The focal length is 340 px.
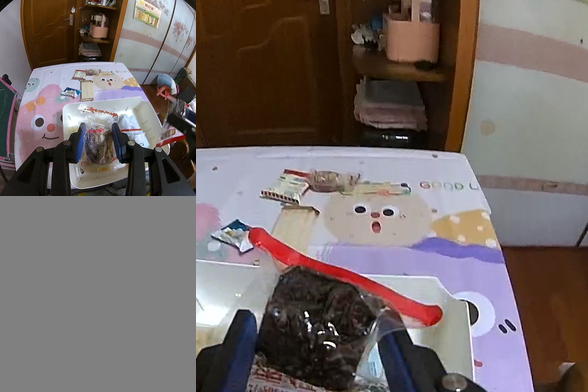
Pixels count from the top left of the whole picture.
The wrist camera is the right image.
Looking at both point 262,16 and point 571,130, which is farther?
point 262,16

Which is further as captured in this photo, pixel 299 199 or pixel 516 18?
pixel 516 18

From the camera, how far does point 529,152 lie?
114.6 centimetres

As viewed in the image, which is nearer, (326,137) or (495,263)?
(495,263)

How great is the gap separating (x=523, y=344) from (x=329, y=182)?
1.281 feet

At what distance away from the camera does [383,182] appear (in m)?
0.595

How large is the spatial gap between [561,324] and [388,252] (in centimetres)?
107.3

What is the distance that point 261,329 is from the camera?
104mm

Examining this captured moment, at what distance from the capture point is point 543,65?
94.5cm

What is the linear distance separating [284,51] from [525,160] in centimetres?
116.6

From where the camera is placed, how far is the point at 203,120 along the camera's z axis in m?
1.619

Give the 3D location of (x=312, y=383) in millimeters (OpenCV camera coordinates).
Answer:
(-26, 66, 102)

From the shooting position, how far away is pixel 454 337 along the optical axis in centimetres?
30.6

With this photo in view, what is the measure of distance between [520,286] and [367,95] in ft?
3.315

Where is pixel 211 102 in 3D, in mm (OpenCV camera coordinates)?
(-935, -532, 1561)

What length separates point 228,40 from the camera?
1371 mm

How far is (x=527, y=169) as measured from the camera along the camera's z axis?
1.188 meters
